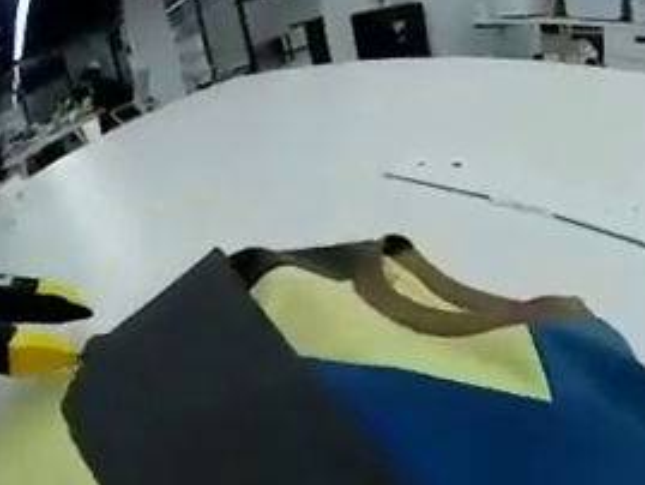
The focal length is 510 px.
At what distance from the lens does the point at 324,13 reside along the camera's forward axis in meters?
3.219

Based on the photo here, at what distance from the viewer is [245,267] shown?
32.8 centimetres

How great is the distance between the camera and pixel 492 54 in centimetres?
268.1

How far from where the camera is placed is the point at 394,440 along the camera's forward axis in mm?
171

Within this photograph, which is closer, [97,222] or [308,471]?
[308,471]

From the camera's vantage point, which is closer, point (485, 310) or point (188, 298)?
point (485, 310)

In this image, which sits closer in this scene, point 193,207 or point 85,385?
point 85,385

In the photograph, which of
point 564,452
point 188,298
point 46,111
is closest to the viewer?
point 564,452

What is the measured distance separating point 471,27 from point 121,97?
393.1cm

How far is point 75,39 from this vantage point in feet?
16.506

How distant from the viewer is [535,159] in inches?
16.18

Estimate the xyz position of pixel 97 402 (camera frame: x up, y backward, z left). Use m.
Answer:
(-0.078, -0.250, 0.127)

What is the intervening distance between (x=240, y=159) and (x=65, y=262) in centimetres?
24.7

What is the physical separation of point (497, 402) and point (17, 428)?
28.5 cm

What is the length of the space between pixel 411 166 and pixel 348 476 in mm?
337

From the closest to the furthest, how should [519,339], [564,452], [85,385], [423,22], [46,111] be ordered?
[564,452], [519,339], [85,385], [423,22], [46,111]

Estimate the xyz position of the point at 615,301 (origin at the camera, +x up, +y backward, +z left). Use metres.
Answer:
(-0.025, -0.226, -0.148)

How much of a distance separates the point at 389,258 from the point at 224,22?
19.603ft

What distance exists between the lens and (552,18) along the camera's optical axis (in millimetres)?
2146

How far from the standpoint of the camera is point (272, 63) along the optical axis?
17.804ft

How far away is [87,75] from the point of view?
4.996 metres

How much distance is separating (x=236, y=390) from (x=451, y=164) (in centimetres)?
29.8

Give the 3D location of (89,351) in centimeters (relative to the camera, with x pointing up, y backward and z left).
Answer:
(-5.9, -29.7, 15.2)
